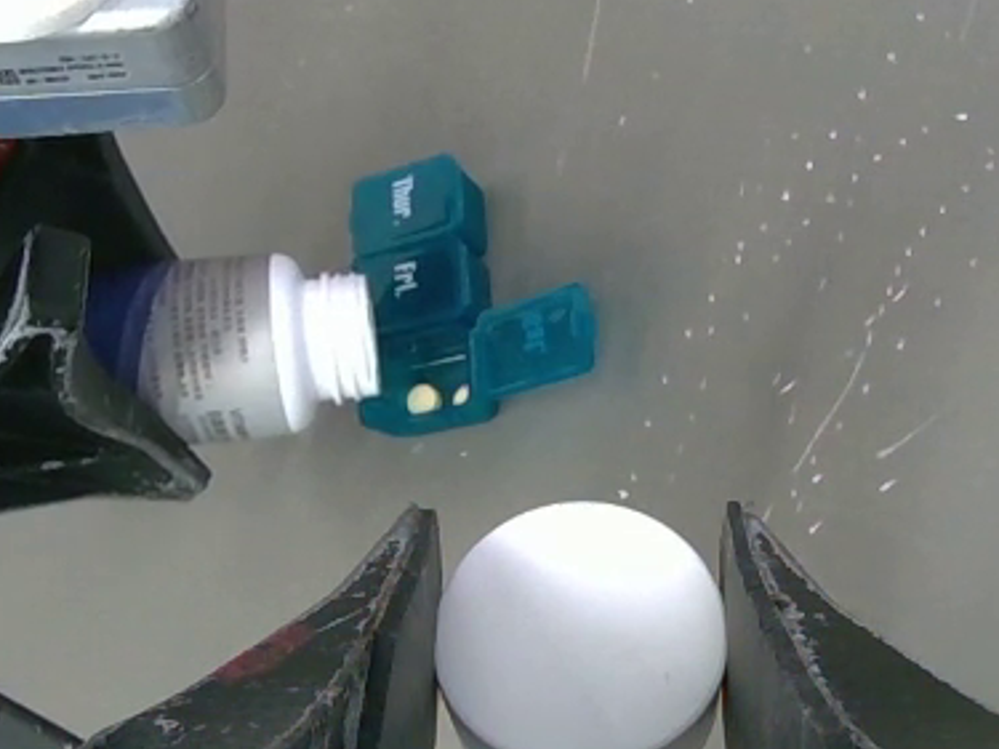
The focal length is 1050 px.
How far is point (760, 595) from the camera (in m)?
0.110
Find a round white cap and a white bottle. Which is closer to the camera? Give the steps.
Round white cap: at (582, 638), depth ≈ 13.2 cm
White bottle: at (233, 345), depth ≈ 26.8 cm
Compare the depths: 13.2 < 26.8
Closer: round white cap
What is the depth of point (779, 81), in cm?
33.2
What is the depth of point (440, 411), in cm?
31.8
